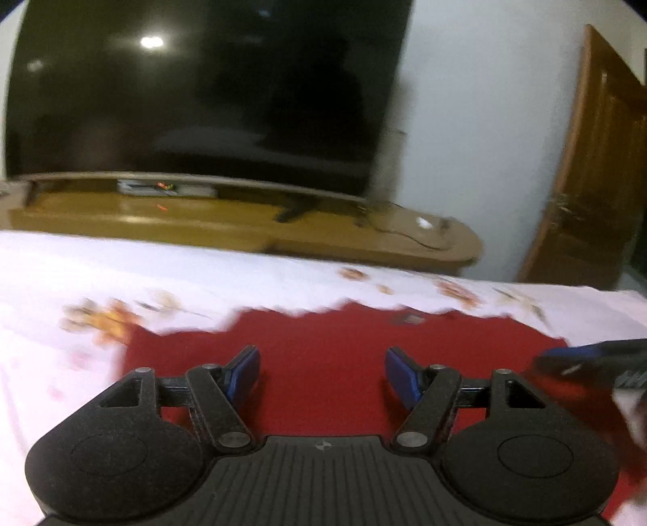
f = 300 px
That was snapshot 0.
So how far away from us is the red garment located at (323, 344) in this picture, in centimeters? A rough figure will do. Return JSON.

{"result_cm": 23}

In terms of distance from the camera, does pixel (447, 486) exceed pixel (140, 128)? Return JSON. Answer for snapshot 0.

{"result": false}

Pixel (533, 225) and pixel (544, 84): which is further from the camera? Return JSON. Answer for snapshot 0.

{"result": "pixel (533, 225)"}

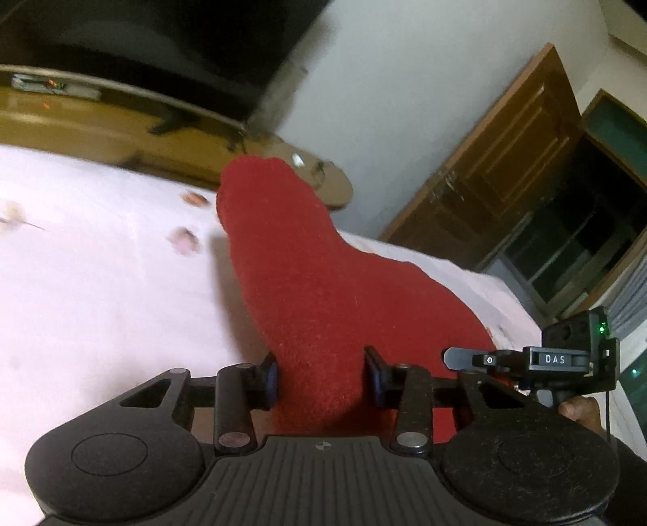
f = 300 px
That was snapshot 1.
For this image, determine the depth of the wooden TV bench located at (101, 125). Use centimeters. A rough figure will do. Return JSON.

{"result_cm": 45}

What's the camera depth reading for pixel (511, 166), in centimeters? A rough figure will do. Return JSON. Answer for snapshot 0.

{"result_cm": 104}

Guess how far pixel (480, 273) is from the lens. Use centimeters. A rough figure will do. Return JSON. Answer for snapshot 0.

{"result_cm": 130}

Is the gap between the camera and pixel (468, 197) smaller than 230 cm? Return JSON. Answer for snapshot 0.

{"result": true}

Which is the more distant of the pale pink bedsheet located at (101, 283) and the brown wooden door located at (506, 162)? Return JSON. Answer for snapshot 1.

{"result": "brown wooden door"}

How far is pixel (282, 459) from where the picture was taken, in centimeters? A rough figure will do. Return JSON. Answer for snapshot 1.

{"result_cm": 5}

